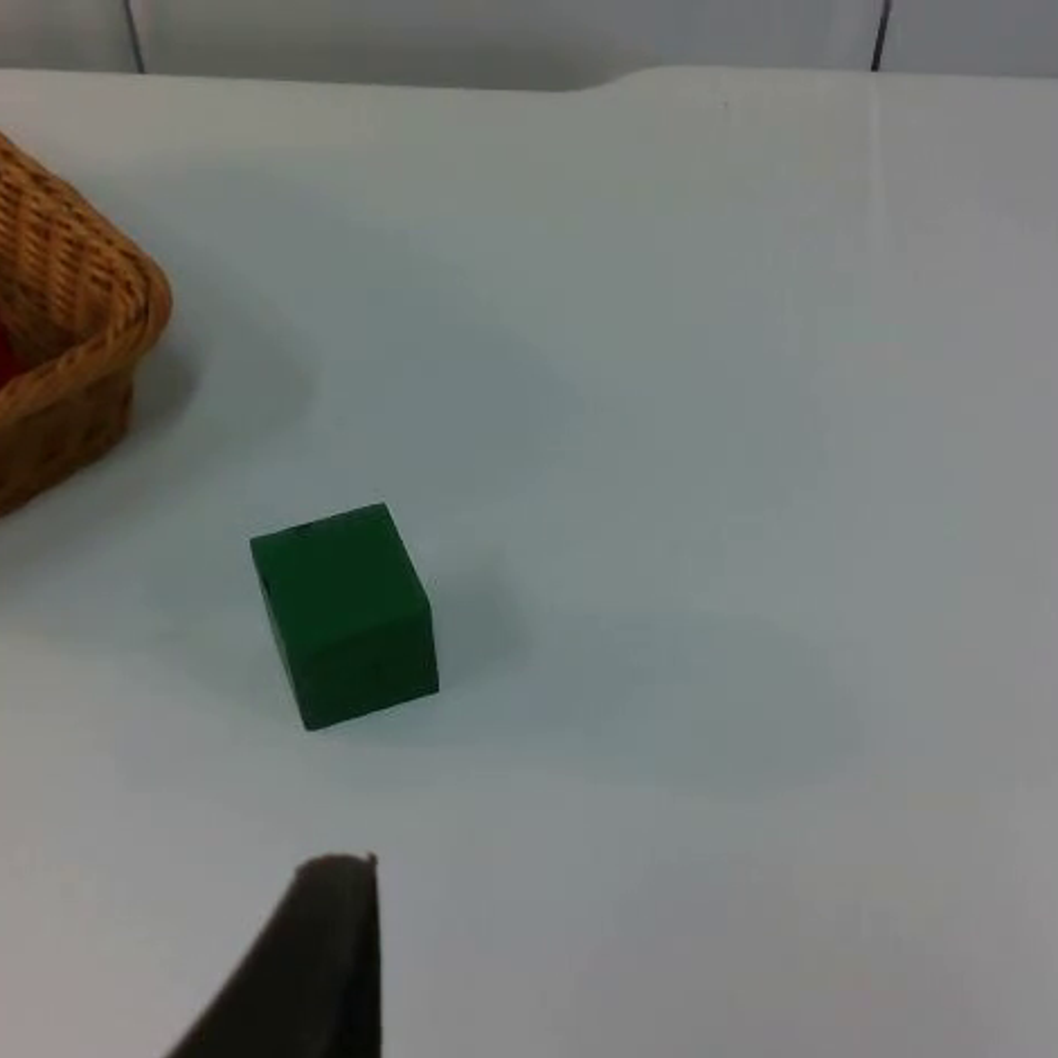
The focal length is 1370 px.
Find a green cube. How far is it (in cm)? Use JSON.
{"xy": [345, 602], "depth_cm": 43.7}
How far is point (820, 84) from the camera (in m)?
0.703
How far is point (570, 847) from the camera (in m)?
0.430
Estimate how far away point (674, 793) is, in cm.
44.1
